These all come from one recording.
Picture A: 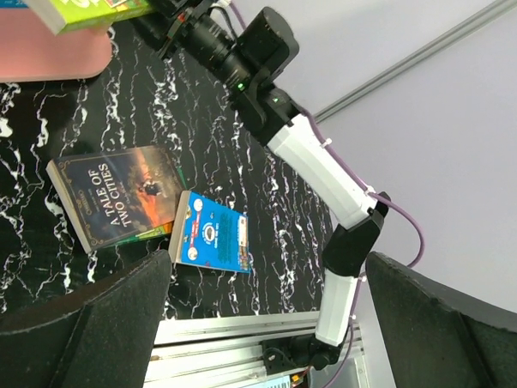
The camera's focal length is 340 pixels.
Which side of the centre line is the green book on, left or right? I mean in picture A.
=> left
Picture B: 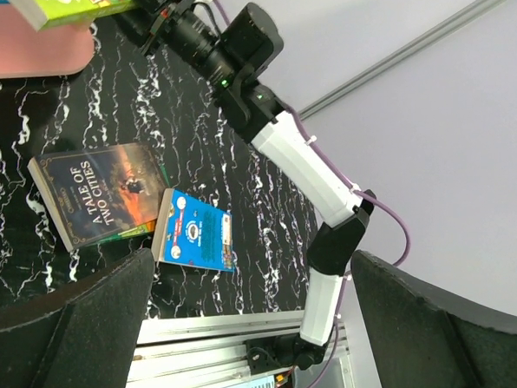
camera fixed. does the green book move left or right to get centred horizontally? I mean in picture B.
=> right
